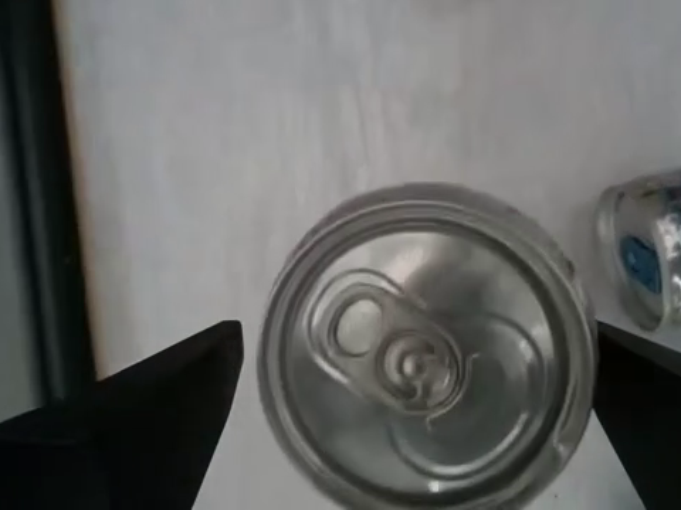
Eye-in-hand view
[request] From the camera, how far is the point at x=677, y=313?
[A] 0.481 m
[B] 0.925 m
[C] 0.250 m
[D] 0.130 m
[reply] [D]
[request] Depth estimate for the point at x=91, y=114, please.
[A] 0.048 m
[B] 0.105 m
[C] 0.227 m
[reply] [C]
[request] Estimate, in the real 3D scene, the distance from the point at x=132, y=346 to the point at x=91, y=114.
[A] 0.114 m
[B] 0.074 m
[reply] [A]
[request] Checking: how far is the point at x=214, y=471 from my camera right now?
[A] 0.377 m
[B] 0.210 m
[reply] [B]
